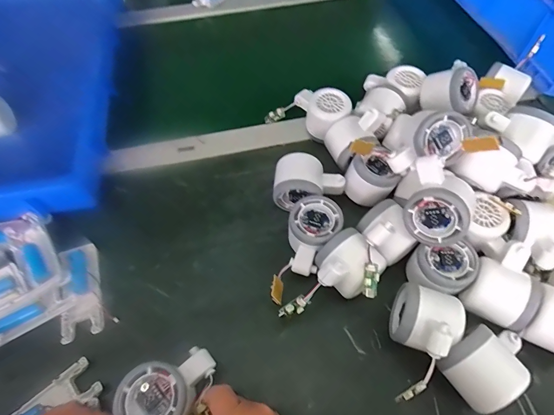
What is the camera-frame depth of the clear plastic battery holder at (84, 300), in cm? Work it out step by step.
Edges: (70, 248), (72, 341)
Real size across the view: about 10.2 cm
Apparent size = sqrt((72 - 70)^2 + (341 - 248)^2) = 93 px
Focal length: about 340 px
Depth = focal length * real size / apparent size = 340 * 10.2 / 93 = 37.3 cm
